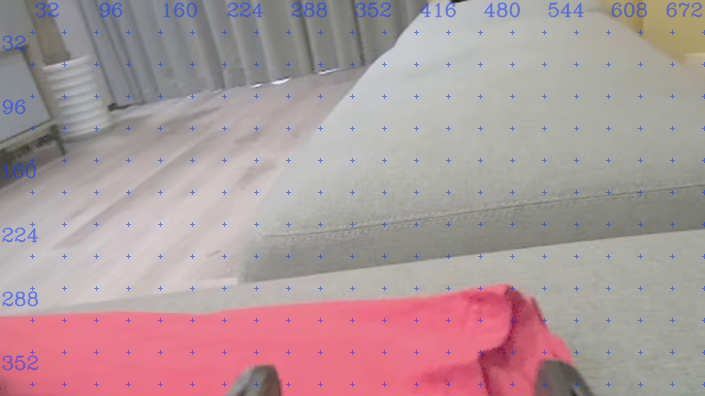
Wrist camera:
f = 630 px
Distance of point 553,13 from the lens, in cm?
Approximately 145.8 cm

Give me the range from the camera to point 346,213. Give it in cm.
Approximately 61.8 cm

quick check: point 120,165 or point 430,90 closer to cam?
Point 430,90

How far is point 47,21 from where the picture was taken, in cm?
Approximately 349.3 cm

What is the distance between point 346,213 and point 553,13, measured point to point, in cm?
Approximately 103.8 cm

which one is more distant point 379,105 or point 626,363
Point 379,105

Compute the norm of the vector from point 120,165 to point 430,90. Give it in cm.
Approximately 205.4 cm

